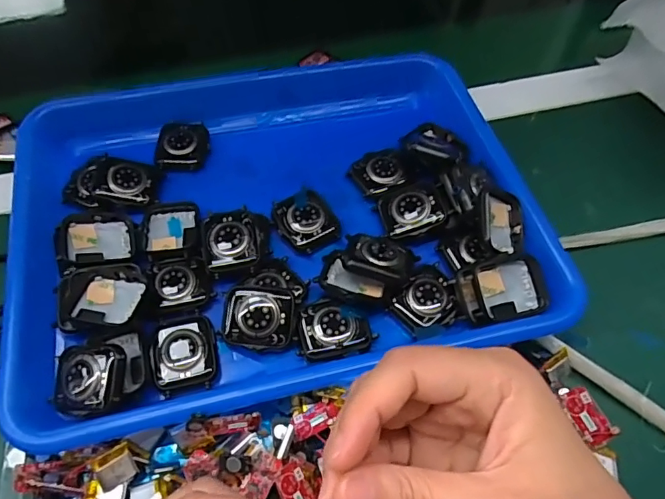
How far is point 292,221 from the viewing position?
325 mm

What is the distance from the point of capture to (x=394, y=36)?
219.5 centimetres

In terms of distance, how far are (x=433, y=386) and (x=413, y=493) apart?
3.5 cm

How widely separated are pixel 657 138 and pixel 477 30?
172.5 cm

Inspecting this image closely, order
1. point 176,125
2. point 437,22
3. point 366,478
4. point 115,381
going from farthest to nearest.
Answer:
point 437,22 → point 176,125 → point 115,381 → point 366,478

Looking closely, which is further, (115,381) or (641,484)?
(641,484)

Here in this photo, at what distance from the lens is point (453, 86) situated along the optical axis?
0.392 m

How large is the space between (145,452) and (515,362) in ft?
0.653

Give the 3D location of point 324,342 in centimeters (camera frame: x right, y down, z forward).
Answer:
(-0.5, 5.3, 28.4)

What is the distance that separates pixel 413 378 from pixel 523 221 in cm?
19.2

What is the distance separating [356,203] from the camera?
0.345 metres

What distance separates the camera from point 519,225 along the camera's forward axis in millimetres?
326

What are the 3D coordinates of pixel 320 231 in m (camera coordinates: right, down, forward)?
(-0.008, -0.012, 0.324)

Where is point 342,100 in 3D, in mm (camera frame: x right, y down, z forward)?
(7, -120, 399)

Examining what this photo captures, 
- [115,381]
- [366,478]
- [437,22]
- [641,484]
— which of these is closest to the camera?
[366,478]

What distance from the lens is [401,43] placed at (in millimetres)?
2150

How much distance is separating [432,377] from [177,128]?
276mm

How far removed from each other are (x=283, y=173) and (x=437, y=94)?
141 millimetres

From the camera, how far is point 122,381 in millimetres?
258

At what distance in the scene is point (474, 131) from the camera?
0.370 metres

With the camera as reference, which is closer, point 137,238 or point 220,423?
point 220,423

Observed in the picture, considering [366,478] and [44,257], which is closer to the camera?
[366,478]

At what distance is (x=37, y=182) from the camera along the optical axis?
12.56 inches
